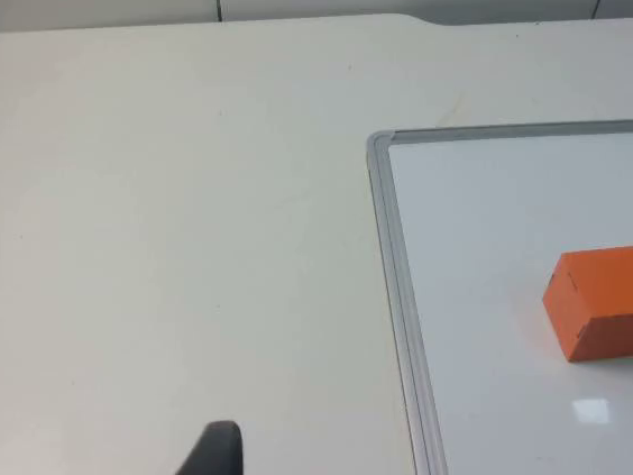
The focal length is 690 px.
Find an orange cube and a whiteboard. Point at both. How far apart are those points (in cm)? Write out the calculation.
Orange cube: pixel (589, 293), depth ≈ 41.4 cm
Whiteboard: pixel (522, 432), depth ≈ 42.0 cm
Gap in the image plane ≈ 9.3 cm
Depth gap = 42.0 − 41.4 = 0.6 cm
Total distance = √(gap in the image plane² + depth gap²) = √(9.3² + 0.6²) = 9.3 cm
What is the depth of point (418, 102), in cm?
64.1
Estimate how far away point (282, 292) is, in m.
0.50
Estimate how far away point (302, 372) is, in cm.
45.5
